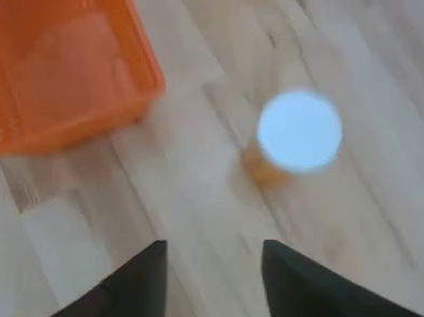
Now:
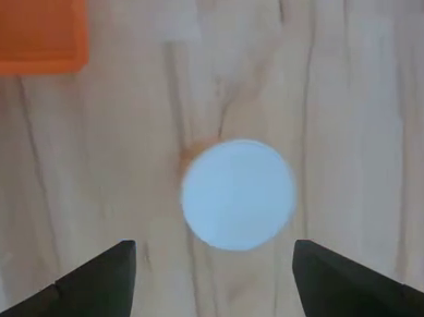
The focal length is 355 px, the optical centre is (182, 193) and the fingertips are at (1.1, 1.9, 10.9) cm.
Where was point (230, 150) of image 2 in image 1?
[282, 105]
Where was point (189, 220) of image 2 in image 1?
[274, 155]
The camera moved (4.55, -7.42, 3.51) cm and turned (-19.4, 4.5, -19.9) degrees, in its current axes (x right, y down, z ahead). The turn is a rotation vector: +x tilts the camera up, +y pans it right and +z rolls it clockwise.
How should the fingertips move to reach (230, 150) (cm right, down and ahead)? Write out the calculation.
In image 1: (282, 105)
Lens distortion: small
Without the rotation = (282, 105) rotated by (19.4, -4.5, 19.9) degrees = (313, 9)
Shift in y = 9 - 150 = -141 px
Pixels from centre = 9 - 193 = -184 px
Depth = (focal length * move down - pixels from centre * move ahead) / shift = (355 * (-7.42) - (-184) * 3.51) / (-141) = (-2634.1 - (-645.84)) / (-141) = -1988.26 / (-141) = 14.1 cm
Right of the camera = (x - centre x) * depth / focal length = (230 - 182) * 14.1 / 355 = 1.9 cm
Down from the camera = (y - centre y) * depth / focal length = (150 - 193) * 14.1 / 355 = -1.7 cm
Offset = (right, down, depth) - fingertips = (1.9, -1.7, 14.1) - (1.1, 1.9, 10.9) = (0.8, -3.6, 3.2) cm
Would closing now pinch that exact spot? no
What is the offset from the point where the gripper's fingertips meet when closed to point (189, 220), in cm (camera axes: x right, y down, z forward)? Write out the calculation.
In image 1: (274, 155)
Lens distortion: small
Without the rotation = (274, 155) rotated by (19.4, -4.5, 19.9) degrees = (281, 61)
Shift in y = 61 - 220 = -159 px
Pixels from centre = 61 - 193 = -132 px
Depth = (focal length * move down - pixels from centre * move ahead) / shift = (355 * (-7.42) - (-132) * 3.51) / (-159) = (-2634.1 - (-463.32)) / (-159) = -2170.78 / (-159) = 13.7 cm
Right of the camera = (x - centre x) * depth / focal length = (189 - 182) * 13.7 / 355 = 0.3 cm
Down from the camera = (y - centre y) * depth / focal length = (220 - 193) * 13.7 / 355 = 1.0 cm
Offset = (right, down, depth) - fingertips = (0.3, 1.0, 13.7) - (1.1, 1.9, 10.9) = (-0.8, -0.9, 2.8) cm
Would closing now pinch that exact spot? no
